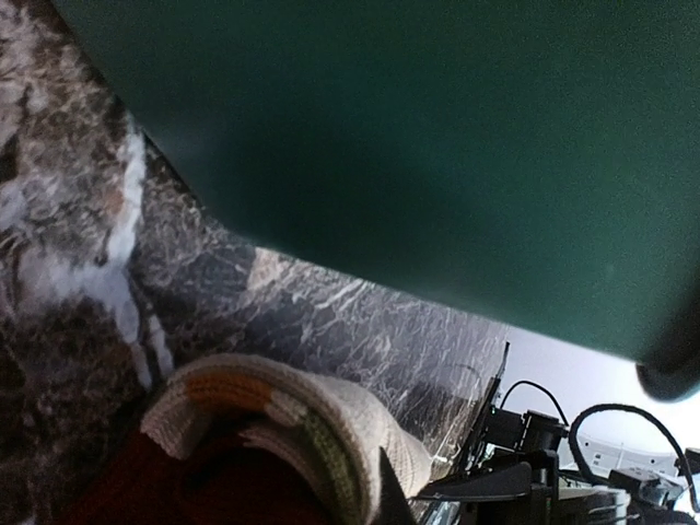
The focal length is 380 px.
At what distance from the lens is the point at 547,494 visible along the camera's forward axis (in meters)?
0.176

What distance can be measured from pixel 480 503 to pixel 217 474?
0.224 meters

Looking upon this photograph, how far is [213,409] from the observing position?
0.211 feet

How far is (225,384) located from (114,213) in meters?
0.036

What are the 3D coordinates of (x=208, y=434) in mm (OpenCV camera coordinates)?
(-26, 33, 65)

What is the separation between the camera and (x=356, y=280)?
132 millimetres

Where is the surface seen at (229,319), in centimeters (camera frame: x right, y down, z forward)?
(-2.6, 1.3, 8.5)

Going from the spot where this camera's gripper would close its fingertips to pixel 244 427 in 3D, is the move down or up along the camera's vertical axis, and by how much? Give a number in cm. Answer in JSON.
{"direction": "up", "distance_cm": 2.4}

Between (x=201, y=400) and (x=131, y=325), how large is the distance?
0.77 inches

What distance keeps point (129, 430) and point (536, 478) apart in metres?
0.233

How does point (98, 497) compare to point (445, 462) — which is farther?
point (445, 462)

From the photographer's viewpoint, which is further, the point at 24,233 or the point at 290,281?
the point at 290,281

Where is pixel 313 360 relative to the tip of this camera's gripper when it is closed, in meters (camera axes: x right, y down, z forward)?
(-0.011, -0.023, 0.025)

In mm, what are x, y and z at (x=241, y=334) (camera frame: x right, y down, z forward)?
(-24, 17, 89)

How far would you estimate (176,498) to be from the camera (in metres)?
0.054

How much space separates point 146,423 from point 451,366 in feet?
0.869

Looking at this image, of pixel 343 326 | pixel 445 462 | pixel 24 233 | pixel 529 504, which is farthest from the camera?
pixel 445 462

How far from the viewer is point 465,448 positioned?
18.55 inches

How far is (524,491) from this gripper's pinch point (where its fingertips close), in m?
0.155

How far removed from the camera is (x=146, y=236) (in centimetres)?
6.4

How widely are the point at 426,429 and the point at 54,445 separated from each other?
26.2 cm

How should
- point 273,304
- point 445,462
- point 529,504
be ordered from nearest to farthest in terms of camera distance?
point 273,304 → point 529,504 → point 445,462

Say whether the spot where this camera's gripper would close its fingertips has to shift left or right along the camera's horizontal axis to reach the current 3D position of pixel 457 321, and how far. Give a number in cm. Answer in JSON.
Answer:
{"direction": "right", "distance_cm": 8.6}

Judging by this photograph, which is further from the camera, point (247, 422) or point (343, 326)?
point (343, 326)

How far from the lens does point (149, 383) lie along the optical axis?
0.068 m

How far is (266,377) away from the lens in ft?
0.203

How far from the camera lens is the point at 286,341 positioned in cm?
10.4
